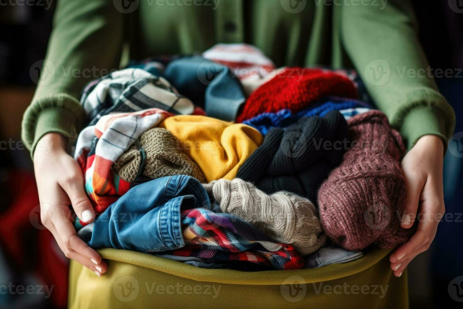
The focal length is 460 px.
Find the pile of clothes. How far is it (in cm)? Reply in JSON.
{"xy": [239, 162], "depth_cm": 50.8}
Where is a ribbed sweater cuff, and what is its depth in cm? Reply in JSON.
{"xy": [427, 117], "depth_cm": 58.0}
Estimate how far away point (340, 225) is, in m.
0.455
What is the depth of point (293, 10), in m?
0.749
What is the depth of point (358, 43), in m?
0.711
